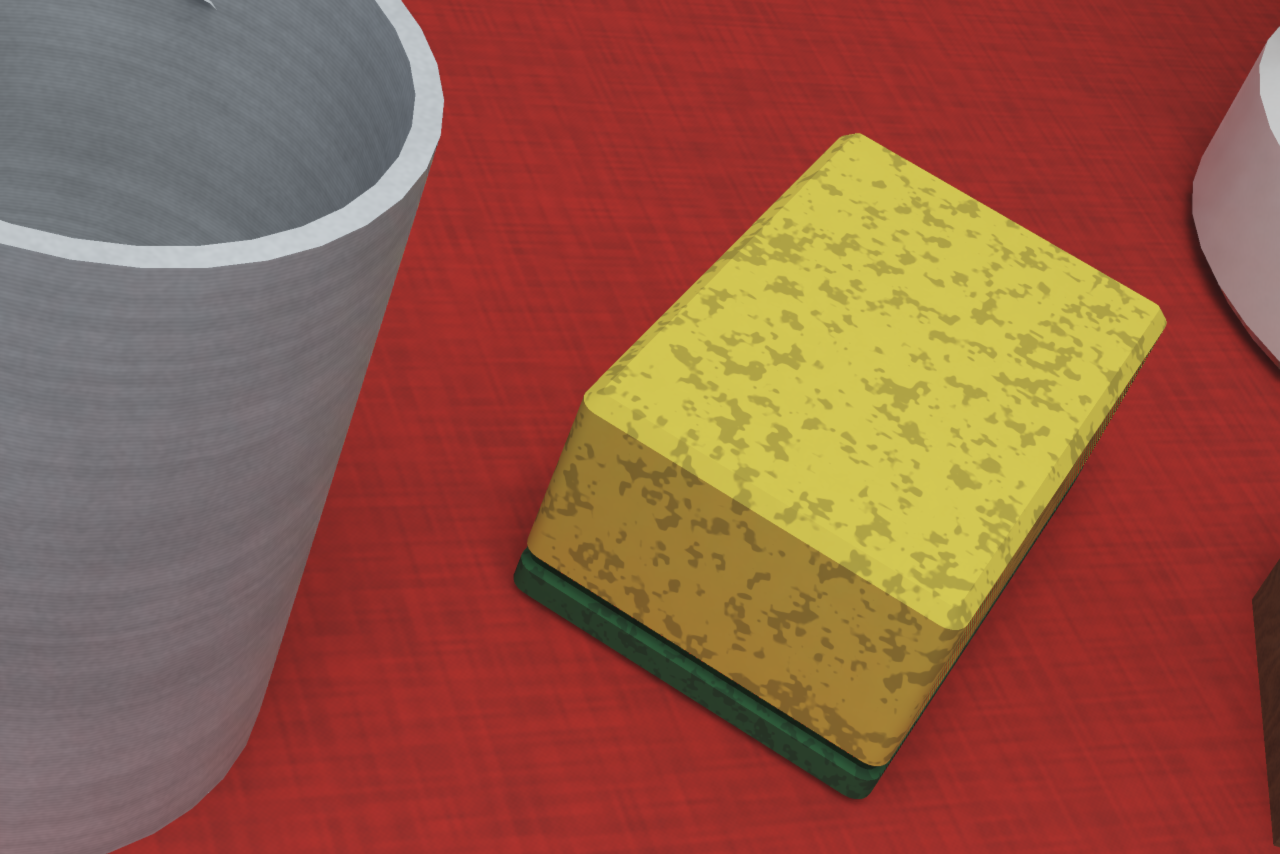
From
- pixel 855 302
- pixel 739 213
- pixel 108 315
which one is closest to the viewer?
pixel 108 315

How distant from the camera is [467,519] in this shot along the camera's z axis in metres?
0.35

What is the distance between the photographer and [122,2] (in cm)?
28.7

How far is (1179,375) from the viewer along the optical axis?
1.400 feet

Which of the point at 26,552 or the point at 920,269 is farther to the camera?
the point at 920,269

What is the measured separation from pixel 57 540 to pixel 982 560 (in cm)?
12.2

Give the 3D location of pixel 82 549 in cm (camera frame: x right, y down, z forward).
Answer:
(-5.5, 1.2, 25.2)

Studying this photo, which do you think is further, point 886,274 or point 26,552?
point 886,274

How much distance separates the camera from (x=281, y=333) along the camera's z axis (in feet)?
0.80

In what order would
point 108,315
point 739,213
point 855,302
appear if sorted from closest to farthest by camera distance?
point 108,315 → point 855,302 → point 739,213

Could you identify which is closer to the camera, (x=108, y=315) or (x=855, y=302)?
(x=108, y=315)

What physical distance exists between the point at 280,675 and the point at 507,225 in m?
0.11

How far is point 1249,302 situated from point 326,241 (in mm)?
238

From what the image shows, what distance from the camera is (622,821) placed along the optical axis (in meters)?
0.32

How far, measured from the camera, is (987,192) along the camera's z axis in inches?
17.70

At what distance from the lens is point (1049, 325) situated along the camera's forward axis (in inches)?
14.19

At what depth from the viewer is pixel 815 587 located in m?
0.32

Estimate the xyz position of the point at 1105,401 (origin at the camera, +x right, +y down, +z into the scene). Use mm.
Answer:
(65, -4, 353)

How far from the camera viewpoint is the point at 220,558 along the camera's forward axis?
26.4 cm

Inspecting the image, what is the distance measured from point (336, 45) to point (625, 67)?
6.69 inches

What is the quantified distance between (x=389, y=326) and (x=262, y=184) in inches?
3.19

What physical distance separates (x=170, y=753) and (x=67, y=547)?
4.2cm

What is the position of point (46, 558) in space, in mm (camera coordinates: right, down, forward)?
(-59, 13, 252)
